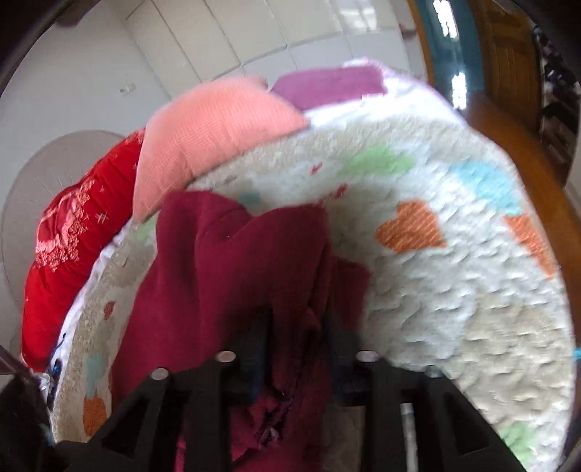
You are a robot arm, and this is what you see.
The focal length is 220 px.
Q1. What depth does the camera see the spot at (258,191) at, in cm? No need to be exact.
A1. 29

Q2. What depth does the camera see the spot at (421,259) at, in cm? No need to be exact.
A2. 15

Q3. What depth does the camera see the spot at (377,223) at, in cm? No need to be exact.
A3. 18

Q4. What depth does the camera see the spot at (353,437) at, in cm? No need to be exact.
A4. 10

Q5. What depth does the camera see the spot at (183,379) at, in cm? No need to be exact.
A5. 7

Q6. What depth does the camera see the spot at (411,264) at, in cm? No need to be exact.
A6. 15

